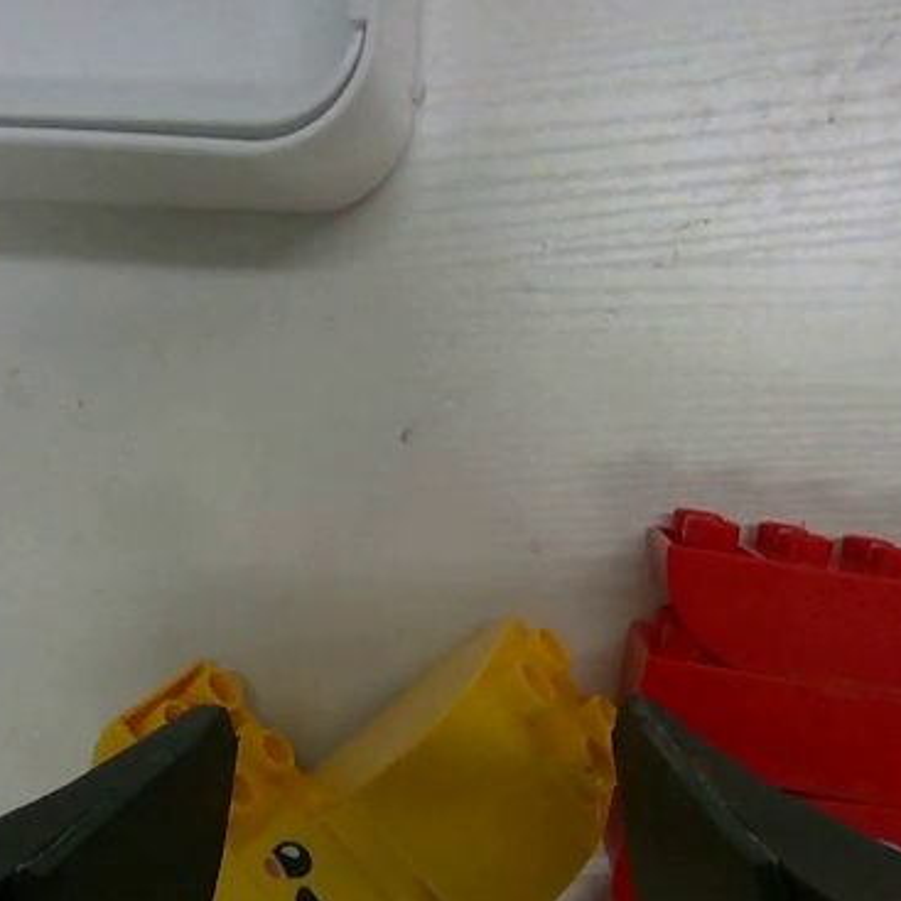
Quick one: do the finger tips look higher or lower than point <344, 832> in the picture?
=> higher
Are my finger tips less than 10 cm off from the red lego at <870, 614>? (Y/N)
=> Y
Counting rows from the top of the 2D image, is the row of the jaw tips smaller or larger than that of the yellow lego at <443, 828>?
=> smaller
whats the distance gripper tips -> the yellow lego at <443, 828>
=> ~19 mm
